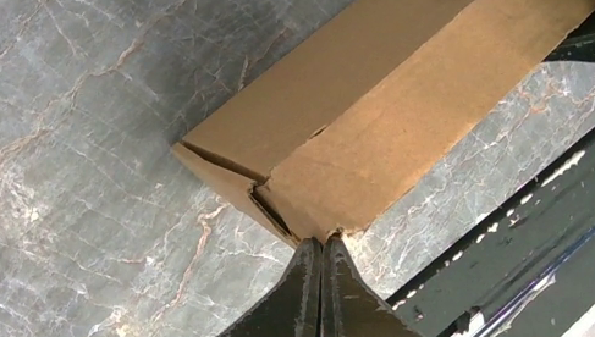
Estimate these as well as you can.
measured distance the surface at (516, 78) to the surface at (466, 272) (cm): 20.9
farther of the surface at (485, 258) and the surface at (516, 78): surface at (485, 258)
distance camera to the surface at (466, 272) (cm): 34.9
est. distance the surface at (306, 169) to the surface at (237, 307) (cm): 16.7
